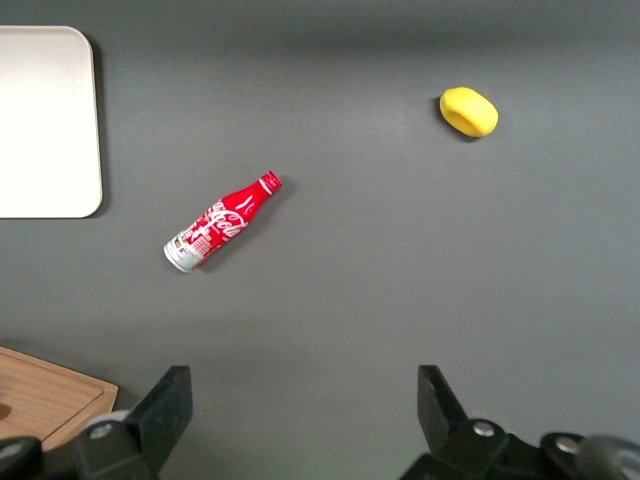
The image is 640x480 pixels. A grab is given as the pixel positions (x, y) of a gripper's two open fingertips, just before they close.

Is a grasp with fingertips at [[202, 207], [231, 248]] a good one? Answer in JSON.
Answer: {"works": true}

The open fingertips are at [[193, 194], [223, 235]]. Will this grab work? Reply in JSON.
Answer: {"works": false, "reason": "finger_hits_object"}

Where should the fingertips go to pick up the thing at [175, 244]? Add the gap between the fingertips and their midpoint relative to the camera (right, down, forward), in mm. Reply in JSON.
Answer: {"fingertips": [[210, 201], [241, 240]], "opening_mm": 70, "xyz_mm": [-139, -28, 545]}

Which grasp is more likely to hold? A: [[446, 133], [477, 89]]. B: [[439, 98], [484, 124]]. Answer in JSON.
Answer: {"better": "A", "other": "finger_hits_object"}

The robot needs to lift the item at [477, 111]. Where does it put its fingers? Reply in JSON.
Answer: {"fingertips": [[447, 139], [486, 90]]}

